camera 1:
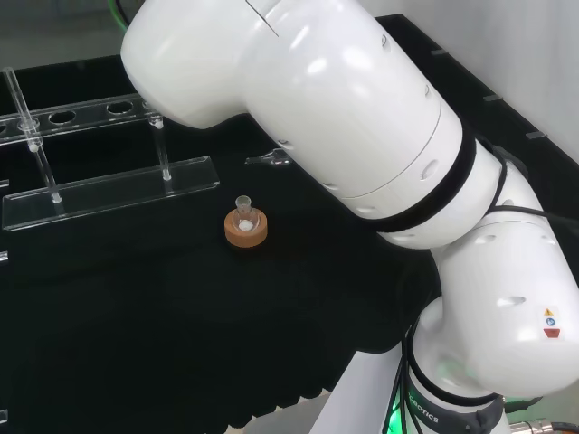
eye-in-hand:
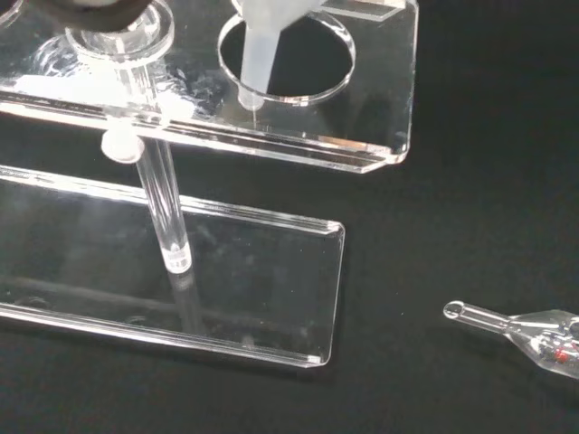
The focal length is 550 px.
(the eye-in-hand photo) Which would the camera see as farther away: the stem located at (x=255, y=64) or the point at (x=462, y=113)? The point at (x=462, y=113)
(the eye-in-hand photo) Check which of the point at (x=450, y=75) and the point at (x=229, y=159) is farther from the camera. The point at (x=450, y=75)
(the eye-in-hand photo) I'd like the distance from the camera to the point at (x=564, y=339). 323 mm
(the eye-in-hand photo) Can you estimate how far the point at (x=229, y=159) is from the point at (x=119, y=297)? 123 mm
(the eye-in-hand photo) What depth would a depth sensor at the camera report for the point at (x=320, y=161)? 172 mm
